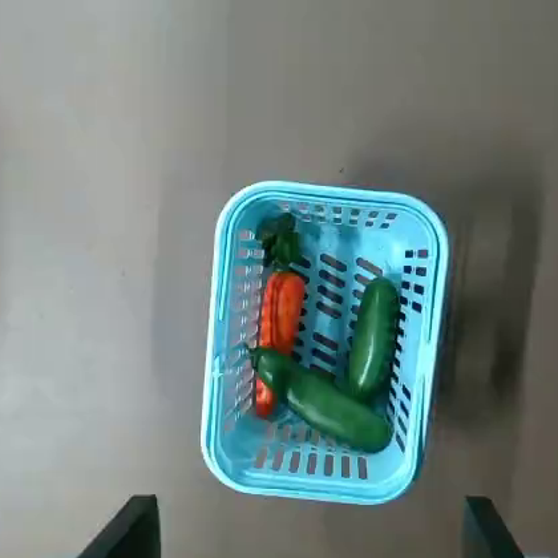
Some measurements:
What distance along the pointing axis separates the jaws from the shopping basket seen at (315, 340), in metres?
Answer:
Looks like 0.443 m.
